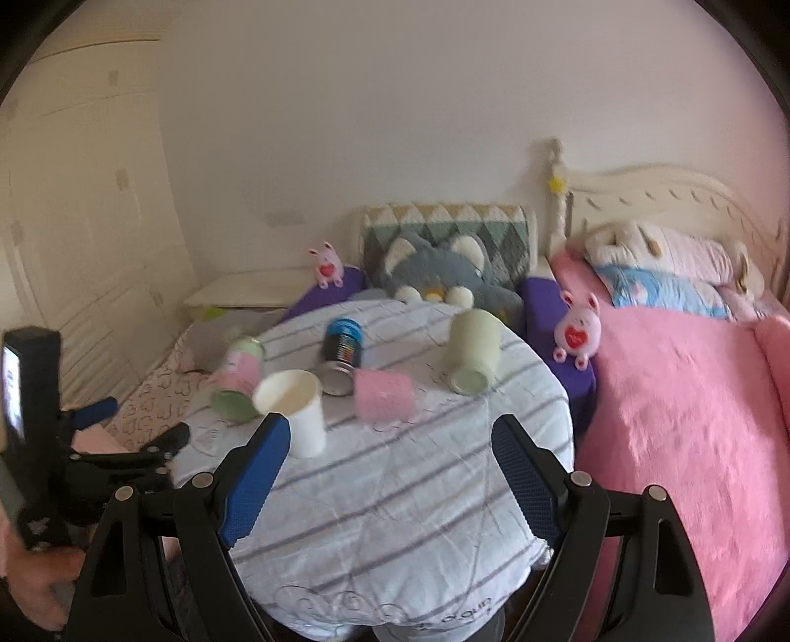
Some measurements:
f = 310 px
depth to the small pink bunny toy at (577, 335): 0.577 m
line length the pink cup at (382, 395) to the small pink bunny toy at (577, 335): 0.489 m
